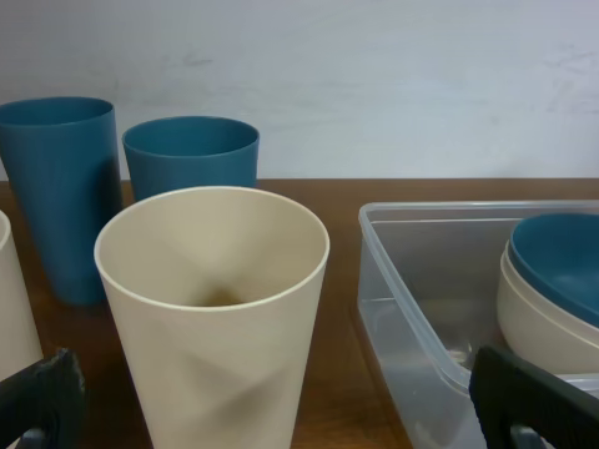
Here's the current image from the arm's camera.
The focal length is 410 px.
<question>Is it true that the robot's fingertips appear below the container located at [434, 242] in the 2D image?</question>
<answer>Yes.</answer>
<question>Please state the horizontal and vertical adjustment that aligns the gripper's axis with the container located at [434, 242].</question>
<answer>Move 13.5 centimeters to the right and 9.9 centimeters down.</answer>
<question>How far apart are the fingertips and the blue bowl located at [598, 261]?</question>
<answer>Distance is 38.9 centimeters.</answer>
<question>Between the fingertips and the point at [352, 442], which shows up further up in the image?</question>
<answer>The fingertips are further up in the image.</answer>
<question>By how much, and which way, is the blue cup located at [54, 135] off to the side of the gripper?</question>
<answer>Approximately 15.8 centimeters to the left.</answer>
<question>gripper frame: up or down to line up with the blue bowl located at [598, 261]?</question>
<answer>The gripper should go down.</answer>
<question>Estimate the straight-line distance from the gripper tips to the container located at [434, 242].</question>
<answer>I'd put it at 29.7 centimeters.</answer>
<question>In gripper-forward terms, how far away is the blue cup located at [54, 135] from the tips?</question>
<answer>20.7 centimeters more.</answer>
